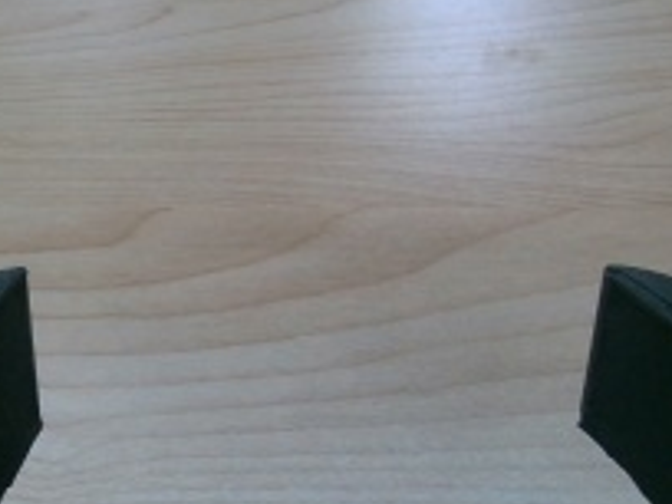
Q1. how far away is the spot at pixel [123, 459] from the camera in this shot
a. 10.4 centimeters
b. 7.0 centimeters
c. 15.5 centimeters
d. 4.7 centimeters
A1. c

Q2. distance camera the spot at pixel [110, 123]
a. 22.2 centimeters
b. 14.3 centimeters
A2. a

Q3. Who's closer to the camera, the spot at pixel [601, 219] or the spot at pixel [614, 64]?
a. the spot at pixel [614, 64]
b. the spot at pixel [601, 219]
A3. b

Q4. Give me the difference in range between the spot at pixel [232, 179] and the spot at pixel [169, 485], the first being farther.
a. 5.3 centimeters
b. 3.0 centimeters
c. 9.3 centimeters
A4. a

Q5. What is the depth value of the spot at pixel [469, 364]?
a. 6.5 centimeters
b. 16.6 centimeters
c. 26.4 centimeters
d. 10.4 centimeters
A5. b

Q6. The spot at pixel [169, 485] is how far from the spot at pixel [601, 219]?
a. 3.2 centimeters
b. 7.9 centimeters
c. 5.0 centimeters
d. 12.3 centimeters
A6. d

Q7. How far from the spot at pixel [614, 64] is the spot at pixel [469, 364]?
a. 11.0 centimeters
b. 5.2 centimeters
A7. a

